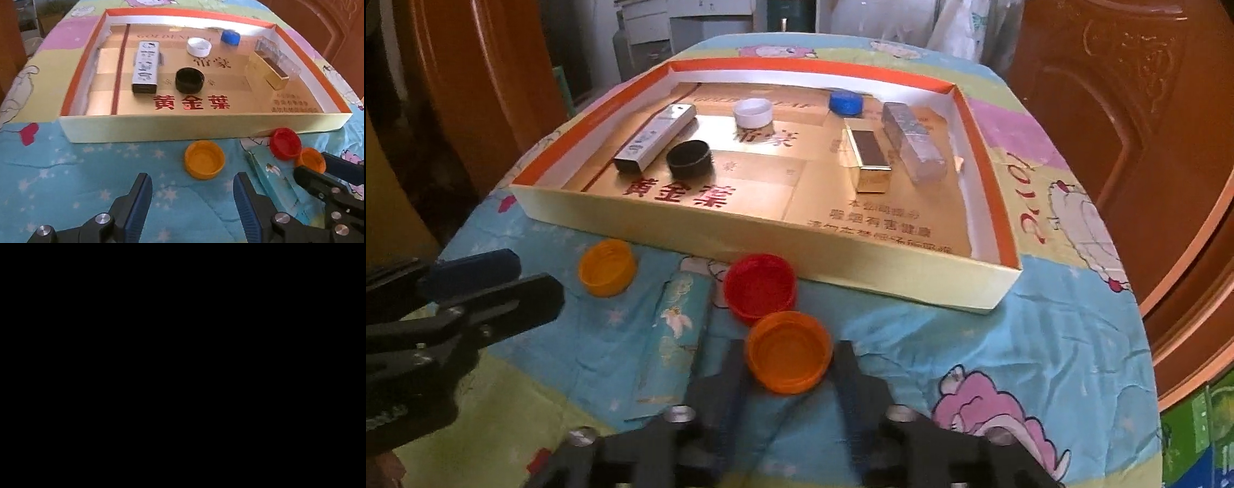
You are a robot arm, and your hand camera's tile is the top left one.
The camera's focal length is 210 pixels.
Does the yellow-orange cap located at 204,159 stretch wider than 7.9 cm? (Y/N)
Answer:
N
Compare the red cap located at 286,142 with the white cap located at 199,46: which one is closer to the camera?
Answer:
The red cap
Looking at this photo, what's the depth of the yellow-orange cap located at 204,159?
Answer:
Around 15.7 cm
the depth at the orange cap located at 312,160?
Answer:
Around 16.9 cm
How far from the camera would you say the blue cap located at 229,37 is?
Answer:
Around 29.6 cm
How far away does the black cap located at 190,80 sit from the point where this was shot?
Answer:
Around 21.1 cm
